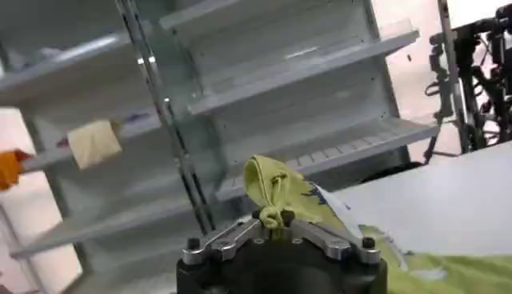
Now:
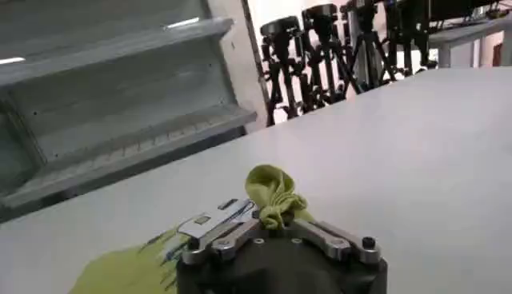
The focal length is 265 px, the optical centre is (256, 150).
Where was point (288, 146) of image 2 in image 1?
out of view
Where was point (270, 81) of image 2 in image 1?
[438, 94]
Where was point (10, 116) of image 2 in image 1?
[210, 128]
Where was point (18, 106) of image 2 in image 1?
[215, 121]
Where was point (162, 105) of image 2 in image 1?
[323, 120]
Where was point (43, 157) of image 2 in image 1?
[227, 162]
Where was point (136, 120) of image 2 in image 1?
[299, 133]
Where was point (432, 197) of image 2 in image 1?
out of view
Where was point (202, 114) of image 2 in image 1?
[364, 128]
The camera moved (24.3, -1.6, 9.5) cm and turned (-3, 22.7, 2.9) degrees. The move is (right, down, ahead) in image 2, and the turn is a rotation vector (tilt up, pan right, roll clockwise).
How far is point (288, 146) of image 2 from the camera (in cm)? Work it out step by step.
Match in image 1: out of view, so can't triangulate
Depth by eye ≈ 49.5 cm
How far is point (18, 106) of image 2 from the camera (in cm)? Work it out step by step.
Match in image 1: (215, 121)
Lens distortion: small
With the camera's turn undone = (215, 121) rotated by (3, -22.7, -2.9) degrees = (91, 106)
Shift in x = 91 − 18 = 73 px
Pixels from centre = 91 − 256 = -165 px
Depth = (focal length × move right − pixels from centre × move ahead) ÷ shift = (265 × 24.3 − (-165) × 9.5) ÷ 73 = (6439.5 − (-1567.5)) ÷ 73 = 8007 ÷ 73 = 109.7 cm
